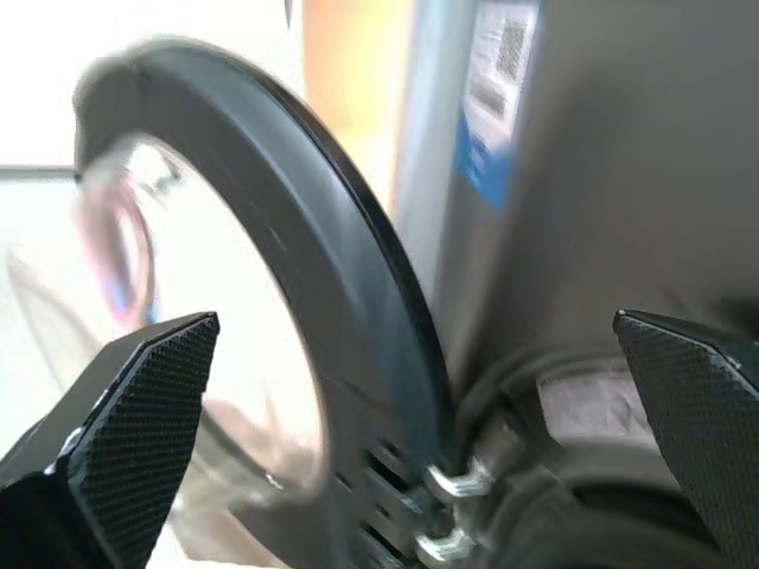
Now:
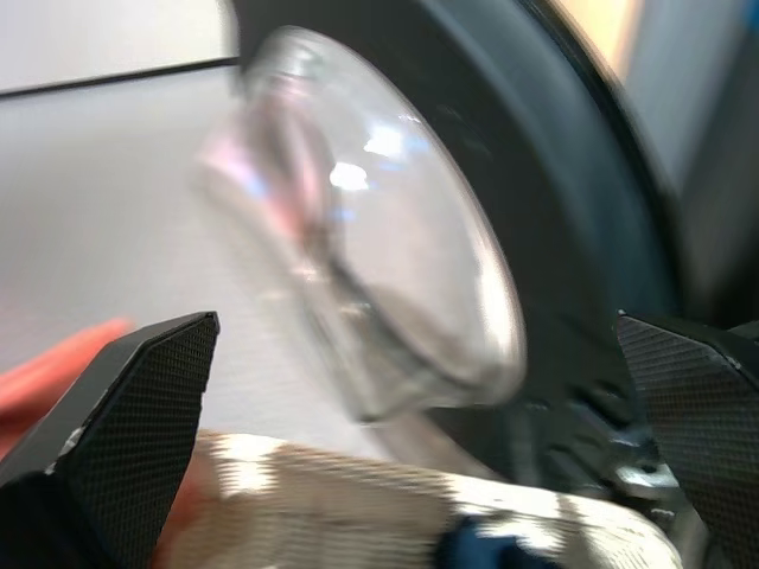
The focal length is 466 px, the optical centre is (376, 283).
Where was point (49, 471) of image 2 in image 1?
on the gripper
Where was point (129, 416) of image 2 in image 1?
on the gripper
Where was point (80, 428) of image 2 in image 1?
on the gripper
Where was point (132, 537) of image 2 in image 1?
on the gripper
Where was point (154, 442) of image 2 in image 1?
on the gripper
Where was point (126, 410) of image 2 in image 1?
on the gripper
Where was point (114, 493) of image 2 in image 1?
on the gripper
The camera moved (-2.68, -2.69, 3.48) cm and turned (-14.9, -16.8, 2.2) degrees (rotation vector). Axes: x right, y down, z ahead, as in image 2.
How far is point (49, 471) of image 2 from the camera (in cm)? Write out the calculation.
In image 1: it moves with the camera, so can't triangulate
Depth ≈ 5.4 cm
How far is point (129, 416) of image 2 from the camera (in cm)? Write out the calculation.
In image 1: it moves with the camera, so can't triangulate
Depth ≈ 7.1 cm
